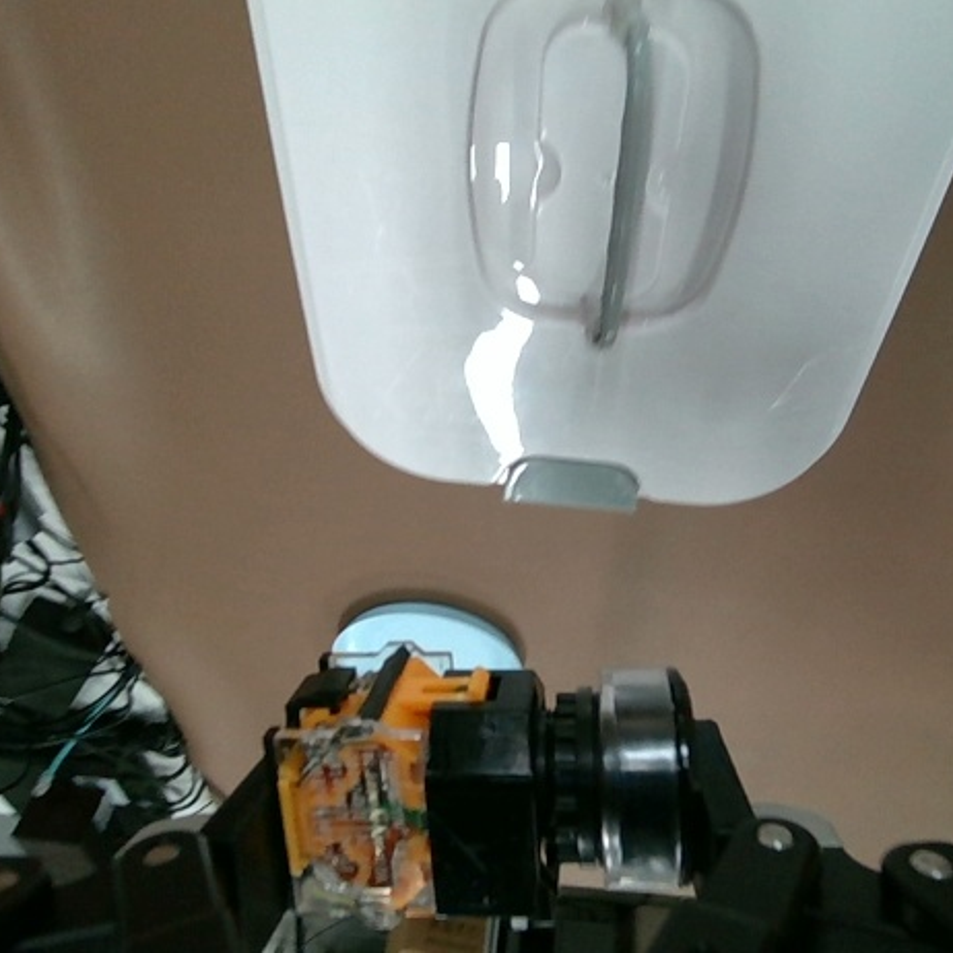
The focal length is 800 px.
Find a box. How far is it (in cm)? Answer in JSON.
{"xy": [403, 168], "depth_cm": 28.2}
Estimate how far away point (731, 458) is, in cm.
36.9
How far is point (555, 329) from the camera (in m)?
0.325
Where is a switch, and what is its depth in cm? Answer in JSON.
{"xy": [477, 791], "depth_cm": 12.0}
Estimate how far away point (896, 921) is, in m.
0.100
